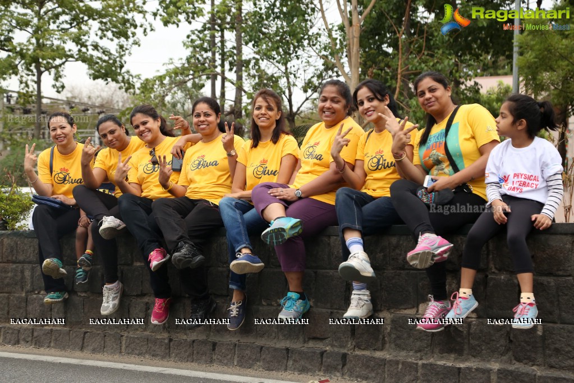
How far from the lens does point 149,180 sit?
6.93 m

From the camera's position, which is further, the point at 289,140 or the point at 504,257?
the point at 289,140

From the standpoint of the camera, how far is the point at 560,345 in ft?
14.8

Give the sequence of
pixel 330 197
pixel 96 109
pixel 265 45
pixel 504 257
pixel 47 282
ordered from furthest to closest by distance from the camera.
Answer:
1. pixel 96 109
2. pixel 265 45
3. pixel 47 282
4. pixel 330 197
5. pixel 504 257

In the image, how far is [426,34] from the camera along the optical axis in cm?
1459

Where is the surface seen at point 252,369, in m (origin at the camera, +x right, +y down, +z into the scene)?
(-0.29, 1.50, 5.77)

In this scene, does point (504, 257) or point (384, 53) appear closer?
point (504, 257)

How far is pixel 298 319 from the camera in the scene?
18.2 ft

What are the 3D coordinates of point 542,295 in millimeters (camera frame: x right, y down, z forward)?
(1719, 696, 4613)

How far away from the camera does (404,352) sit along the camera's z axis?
5.10 meters

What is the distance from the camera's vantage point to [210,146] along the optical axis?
6750 mm

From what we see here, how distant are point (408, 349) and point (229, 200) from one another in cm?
188

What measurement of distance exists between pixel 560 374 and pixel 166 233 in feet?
10.4

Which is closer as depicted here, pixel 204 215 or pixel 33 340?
pixel 204 215

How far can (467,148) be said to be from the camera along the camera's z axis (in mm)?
5129

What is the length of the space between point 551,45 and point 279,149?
8.34 m

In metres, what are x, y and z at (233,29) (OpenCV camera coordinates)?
(-1.26, -3.83, 16.23)

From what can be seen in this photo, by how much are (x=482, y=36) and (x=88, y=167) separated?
11785mm

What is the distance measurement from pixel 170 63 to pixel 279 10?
9.82ft

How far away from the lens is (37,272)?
7.22 m

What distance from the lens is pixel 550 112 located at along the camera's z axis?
15.8 feet

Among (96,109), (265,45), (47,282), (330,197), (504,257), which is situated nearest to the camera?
(504,257)

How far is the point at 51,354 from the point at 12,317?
2.63 feet
